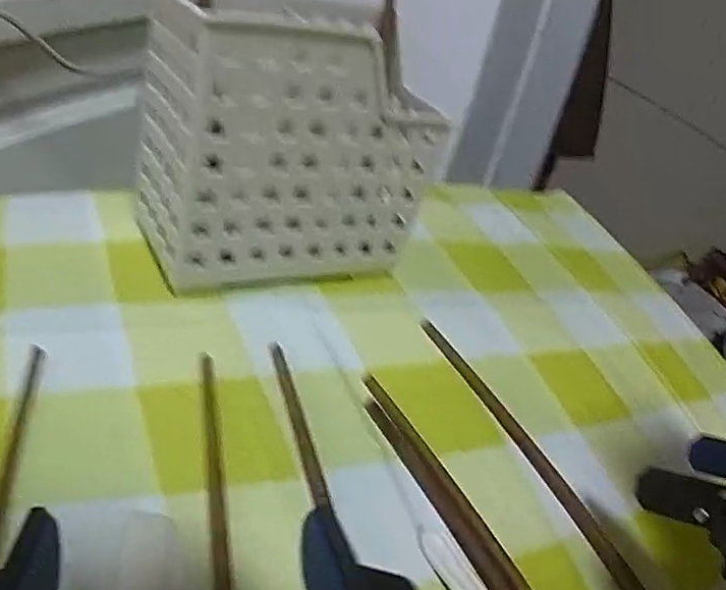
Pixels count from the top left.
Q1. which one is more distant pixel [696, 363] or pixel [20, 484]
A1. pixel [696, 363]

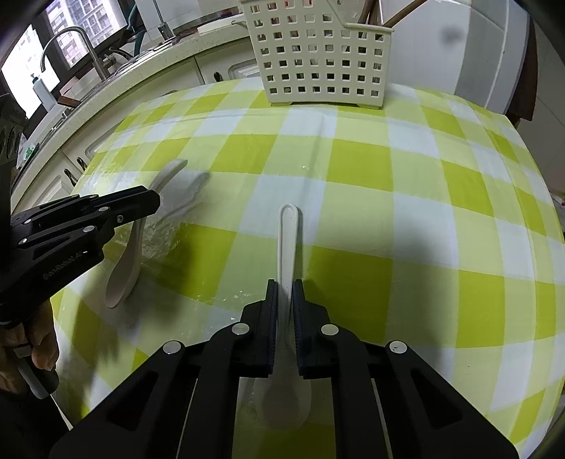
Q2. which one is more distant pixel [174, 206] or pixel [231, 316]
A2. pixel [174, 206]

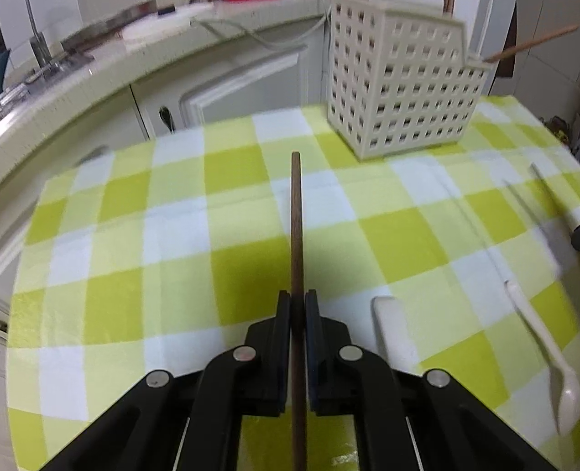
Q3. which one is more distant pixel [321, 110] or pixel [190, 295]
A3. pixel [321, 110]

